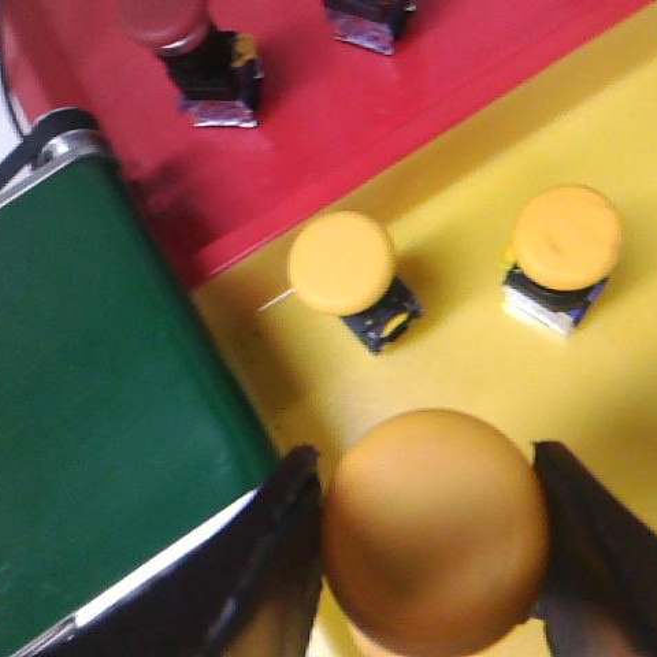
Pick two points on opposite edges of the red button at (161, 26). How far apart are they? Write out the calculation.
True span ≈ 3.2 cm
Edge pixels: (125, 26), (208, 26)
Span in pixels = 208 − 125 = 83 px
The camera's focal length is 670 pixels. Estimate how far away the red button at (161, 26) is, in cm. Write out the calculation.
Distance = focal length × true span / span in pixels = 670 × 3.2 / 83 = 25.8 cm
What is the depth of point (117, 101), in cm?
35.0
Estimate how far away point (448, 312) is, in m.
0.303
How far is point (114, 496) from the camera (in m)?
0.232
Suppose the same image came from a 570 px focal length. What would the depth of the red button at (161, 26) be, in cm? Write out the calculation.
Distance = focal length × true span / span in pixels = 570 × 3.2 / 83 = 22.0 cm
